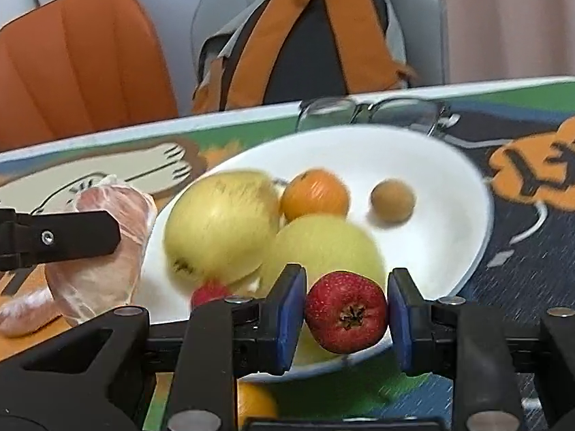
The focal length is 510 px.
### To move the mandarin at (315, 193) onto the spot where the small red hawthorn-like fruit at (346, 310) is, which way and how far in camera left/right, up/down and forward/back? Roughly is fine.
2cm right / 1cm down / 18cm back.

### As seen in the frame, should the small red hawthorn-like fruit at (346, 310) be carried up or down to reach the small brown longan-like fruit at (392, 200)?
Up.

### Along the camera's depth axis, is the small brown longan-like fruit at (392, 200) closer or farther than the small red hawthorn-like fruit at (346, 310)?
Farther.

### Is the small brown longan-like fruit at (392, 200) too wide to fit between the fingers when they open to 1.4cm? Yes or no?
Yes.

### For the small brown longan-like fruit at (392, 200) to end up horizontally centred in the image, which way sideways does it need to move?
Left.

